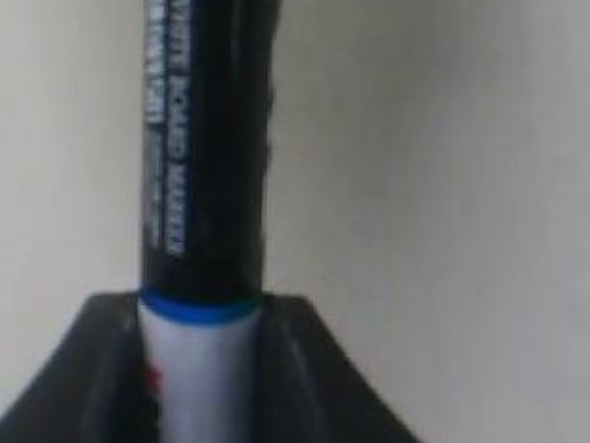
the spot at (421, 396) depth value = 0.16 m.
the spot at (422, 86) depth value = 0.15 m.
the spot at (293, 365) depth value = 0.10 m.
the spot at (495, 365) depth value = 0.16 m.
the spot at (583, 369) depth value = 0.15 m.
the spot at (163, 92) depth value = 0.09 m.
